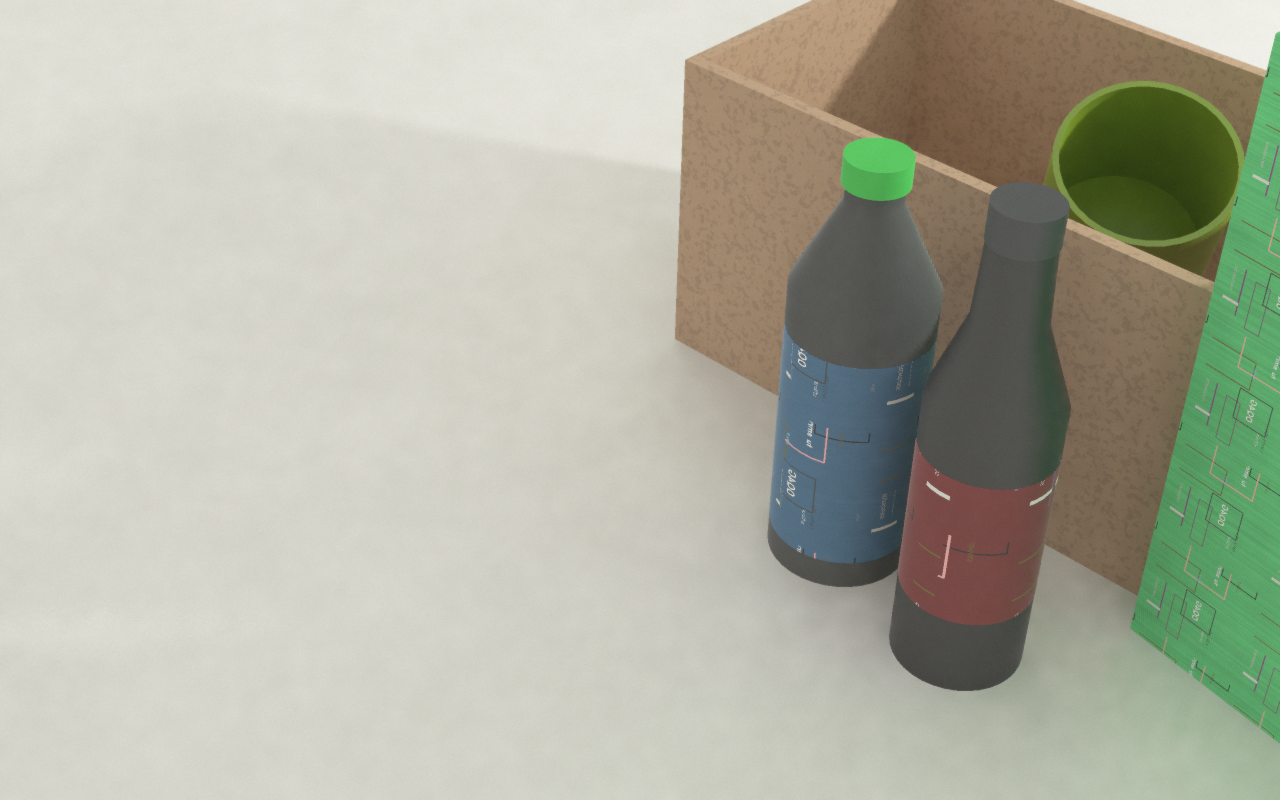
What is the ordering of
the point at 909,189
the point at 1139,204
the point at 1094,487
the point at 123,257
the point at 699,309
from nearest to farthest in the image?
the point at 909,189 < the point at 1094,487 < the point at 1139,204 < the point at 699,309 < the point at 123,257

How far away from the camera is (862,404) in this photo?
801 mm

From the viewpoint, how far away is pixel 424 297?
1053mm

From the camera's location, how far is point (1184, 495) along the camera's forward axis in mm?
787

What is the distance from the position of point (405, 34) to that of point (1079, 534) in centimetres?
66.8

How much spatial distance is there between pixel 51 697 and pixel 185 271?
1.107ft

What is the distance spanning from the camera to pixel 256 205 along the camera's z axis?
113.0cm

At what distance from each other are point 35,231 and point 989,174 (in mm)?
563

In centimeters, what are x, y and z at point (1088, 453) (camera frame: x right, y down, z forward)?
(20.5, 2.5, 84.8)

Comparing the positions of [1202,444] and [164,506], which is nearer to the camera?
[1202,444]

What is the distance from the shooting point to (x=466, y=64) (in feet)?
4.217

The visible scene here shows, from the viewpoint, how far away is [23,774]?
0.765 meters

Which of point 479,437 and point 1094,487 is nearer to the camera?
point 1094,487

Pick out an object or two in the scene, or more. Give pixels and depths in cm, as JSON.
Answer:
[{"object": "bottle", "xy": [986, 459], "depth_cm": 73.6}]

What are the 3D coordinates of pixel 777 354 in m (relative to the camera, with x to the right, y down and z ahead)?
(0.072, -0.024, 0.970)

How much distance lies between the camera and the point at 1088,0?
138.8 centimetres

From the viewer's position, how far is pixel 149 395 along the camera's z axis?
97.4cm

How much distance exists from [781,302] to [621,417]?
103 mm
